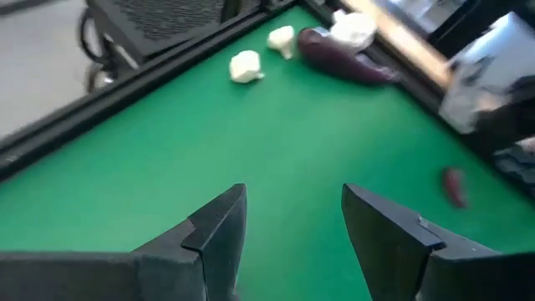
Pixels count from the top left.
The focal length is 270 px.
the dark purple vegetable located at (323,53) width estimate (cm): 3.5
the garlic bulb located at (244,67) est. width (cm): 3.6
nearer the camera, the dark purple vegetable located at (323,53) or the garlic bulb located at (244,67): garlic bulb
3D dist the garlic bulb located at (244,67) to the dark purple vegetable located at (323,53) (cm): 11.7
